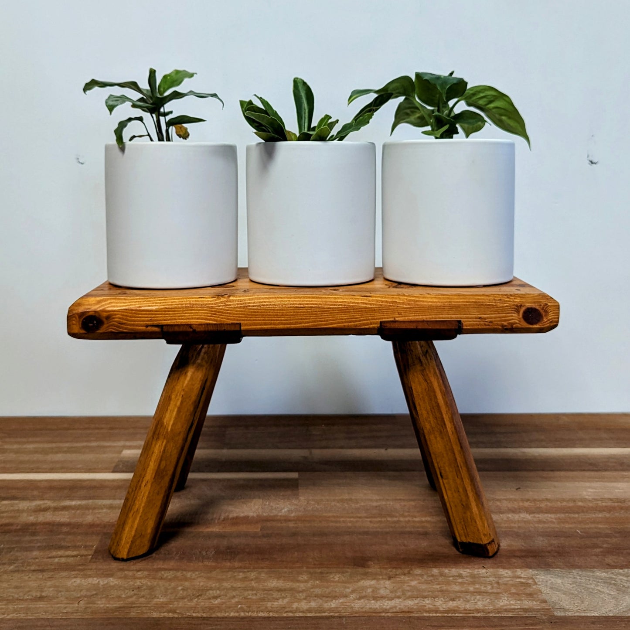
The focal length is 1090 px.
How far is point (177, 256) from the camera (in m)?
0.92
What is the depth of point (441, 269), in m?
0.92
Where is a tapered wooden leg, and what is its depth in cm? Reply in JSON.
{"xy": [446, 448], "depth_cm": 92.2}
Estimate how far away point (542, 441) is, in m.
1.22
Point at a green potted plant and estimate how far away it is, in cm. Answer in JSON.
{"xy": [166, 192], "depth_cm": 90.6}
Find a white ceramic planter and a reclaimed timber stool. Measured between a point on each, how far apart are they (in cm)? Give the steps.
White ceramic planter: pixel (448, 212), depth: about 90.8 cm
Reclaimed timber stool: pixel (305, 318), depth: about 88.6 cm
Offset in the image plane: about 14.8 cm
Depth offset = 90.8 - 88.6 = 2.2 cm
Straight-line distance = sqrt(offset in the image plane^2 + depth offset^2) = sqrt(14.8^2 + 2.2^2) = 15.0 cm
